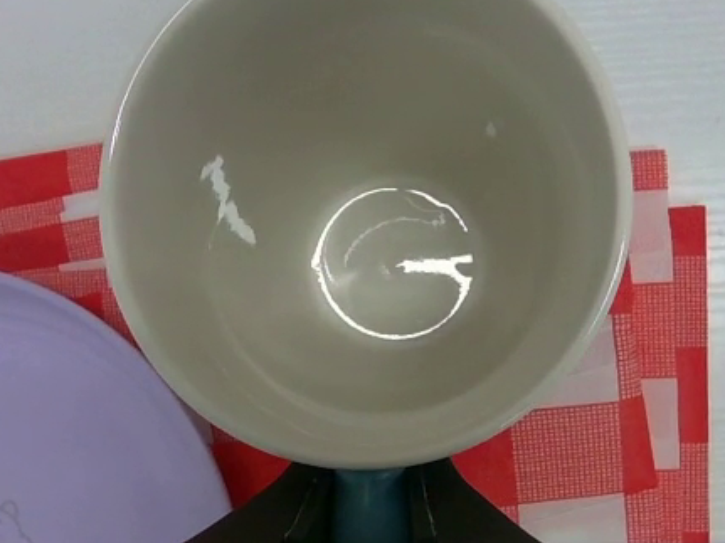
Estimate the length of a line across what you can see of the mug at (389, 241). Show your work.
True size ≈ 8.4 cm
Opposite edges: (182, 396), (606, 81)
Size in the image = sqrt((606 - 182)^2 + (396 - 81)^2) = 528 px
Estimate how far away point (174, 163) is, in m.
0.116
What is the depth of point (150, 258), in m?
0.113
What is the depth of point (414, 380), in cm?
13.3
